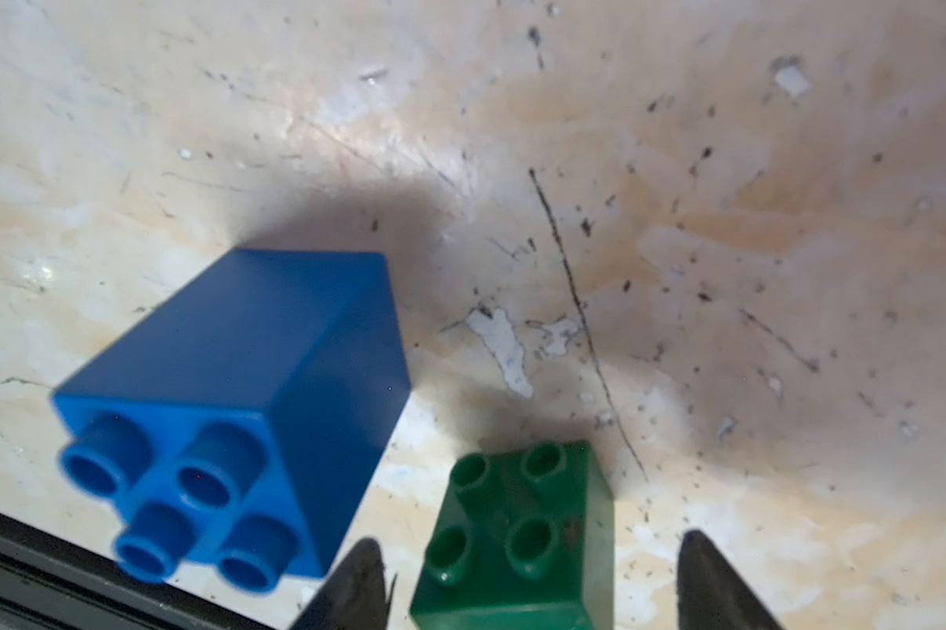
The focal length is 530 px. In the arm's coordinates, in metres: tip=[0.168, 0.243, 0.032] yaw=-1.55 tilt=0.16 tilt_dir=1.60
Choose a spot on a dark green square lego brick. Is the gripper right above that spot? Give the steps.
Dark green square lego brick: at (511, 610)
Where the gripper would land: (532, 567)
Error right in the image ≈ -0.002 m
Error up in the image ≈ 0.002 m
Image right, in the arm's axes = (cos(yaw), sin(yaw)) = (cos(-1.55), sin(-1.55)) = (0.021, -1.000)
Image up, in the arm's axes = (-sin(yaw), cos(yaw)) = (1.000, 0.021)
Move = error right × image right + error up × image up = -0.002 × (0.021, -1.000) + 0.002 × (1.000, 0.021) = (0.002, 0.002) m
Goal = tip + move = (0.168, 0.243) + (0.002, 0.002) = (0.170, 0.245) m
Length of the move = √(0.002² + 0.002²) = 0.003 m
Lined up (within 0.02 m)? 0.003 < 0.02, so yes
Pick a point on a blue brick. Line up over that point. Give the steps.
Blue brick: at (229, 417)
Where the gripper would land: (532, 567)
Error right in the image ≈ -0.035 m
Error up in the image ≈ 0.044 m
Image right, in the arm's axes = (cos(yaw), sin(yaw)) = (cos(-1.55), sin(-1.55)) = (0.021, -1.000)
Image up, in the arm's axes = (-sin(yaw), cos(yaw)) = (1.000, 0.021)
Move = error right × image right + error up × image up = -0.035 × (0.021, -1.000) + 0.044 × (1.000, 0.021) = (0.043, 0.036) m
Goal = tip + move = (0.168, 0.243) + (0.043, 0.036) = (0.211, 0.279) m
Length of the move = √(0.043² + 0.036²) = 0.056 m
Lined up already (within 0.02 m)? 0.056 ≥ 0.02, so no
